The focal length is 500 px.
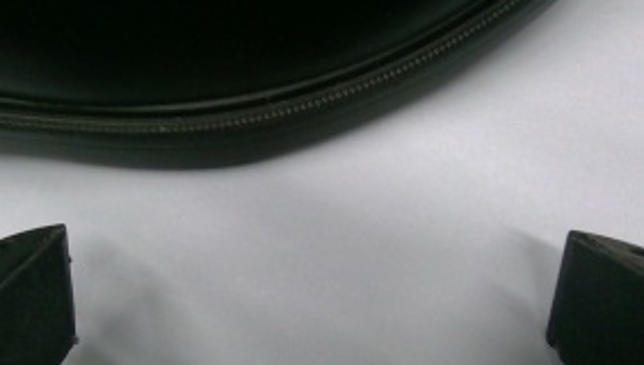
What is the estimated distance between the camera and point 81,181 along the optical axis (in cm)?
13.8

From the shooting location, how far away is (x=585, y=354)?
98mm

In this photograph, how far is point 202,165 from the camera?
0.140m

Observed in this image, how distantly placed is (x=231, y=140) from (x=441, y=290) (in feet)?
0.223

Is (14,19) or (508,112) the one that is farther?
(508,112)

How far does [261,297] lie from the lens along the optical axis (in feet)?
0.424

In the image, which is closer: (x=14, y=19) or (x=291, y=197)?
(x=14, y=19)

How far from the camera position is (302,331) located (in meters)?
0.126

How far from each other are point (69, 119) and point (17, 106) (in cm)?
1.3

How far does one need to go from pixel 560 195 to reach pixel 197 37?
10.7 cm

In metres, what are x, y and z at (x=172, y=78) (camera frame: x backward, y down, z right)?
(-0.120, -0.026, -0.037)

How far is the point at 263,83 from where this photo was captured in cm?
12.7

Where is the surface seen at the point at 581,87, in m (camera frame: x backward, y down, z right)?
(-0.160, -0.028, 0.077)

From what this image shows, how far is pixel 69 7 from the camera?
0.104m

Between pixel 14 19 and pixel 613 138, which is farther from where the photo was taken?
pixel 613 138

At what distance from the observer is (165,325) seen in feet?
0.408

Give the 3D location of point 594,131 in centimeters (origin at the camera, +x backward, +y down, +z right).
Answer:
(-15.5, -1.5, 7.8)

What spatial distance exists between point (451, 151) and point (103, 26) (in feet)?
0.324

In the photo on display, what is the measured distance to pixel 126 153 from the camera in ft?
0.432
